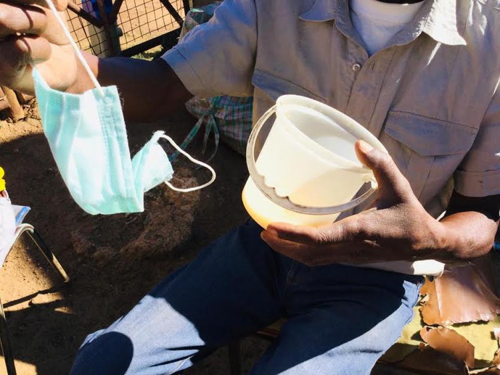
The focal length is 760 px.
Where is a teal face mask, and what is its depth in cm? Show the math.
Position in the image: (101, 150)
Edge pixels: (33, 75), (185, 191)
Span in the image = sqrt((185 - 33)^2 + (191 - 75)^2) = 191 px
Actual span ≈ 17.6 cm
Distance = focal length * actual span / span in the image = 760 * 17.6 / 191 = 70.0 cm
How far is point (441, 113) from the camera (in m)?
0.823
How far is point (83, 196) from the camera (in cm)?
71.4
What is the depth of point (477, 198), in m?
0.845
